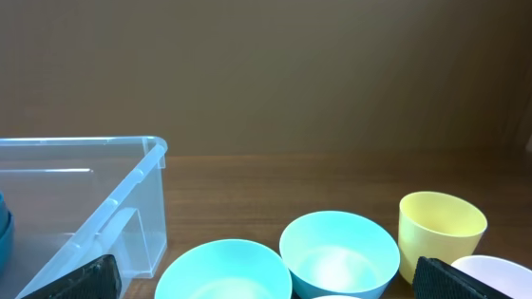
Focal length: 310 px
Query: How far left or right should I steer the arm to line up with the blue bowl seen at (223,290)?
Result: 5 centimeters to the left
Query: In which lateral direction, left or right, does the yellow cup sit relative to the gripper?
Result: Right
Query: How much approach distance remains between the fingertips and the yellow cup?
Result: Around 21 centimeters
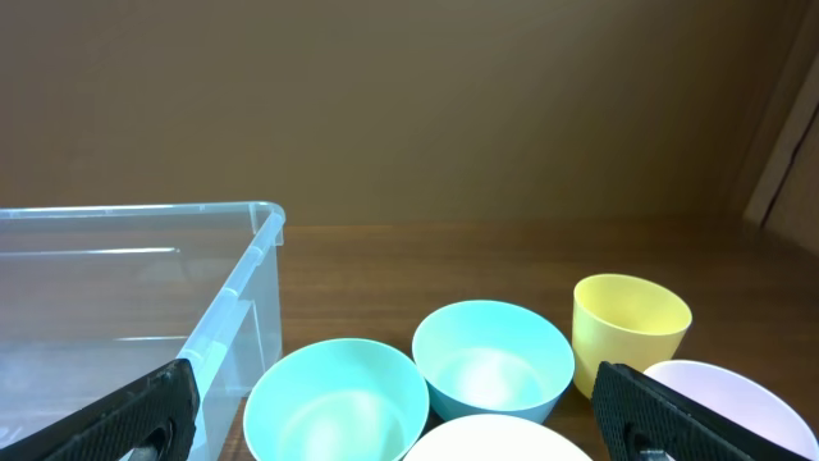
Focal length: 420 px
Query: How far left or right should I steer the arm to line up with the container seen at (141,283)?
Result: 24 centimeters to the left
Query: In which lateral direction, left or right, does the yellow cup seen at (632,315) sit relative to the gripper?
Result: Right
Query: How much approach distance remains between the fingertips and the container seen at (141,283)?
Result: Around 24 centimeters
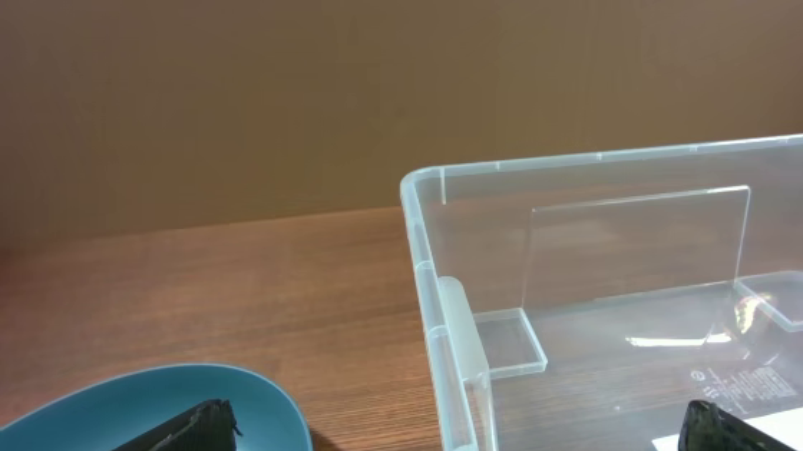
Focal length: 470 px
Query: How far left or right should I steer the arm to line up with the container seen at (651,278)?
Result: 17 centimeters to the right
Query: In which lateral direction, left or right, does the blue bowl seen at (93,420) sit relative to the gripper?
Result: Left
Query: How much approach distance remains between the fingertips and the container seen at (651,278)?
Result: Around 29 centimeters
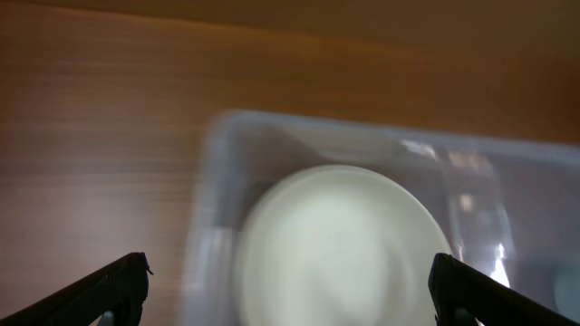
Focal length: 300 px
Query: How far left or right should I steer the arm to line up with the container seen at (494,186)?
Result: 28 centimeters to the right
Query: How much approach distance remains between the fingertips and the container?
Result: Around 28 centimeters
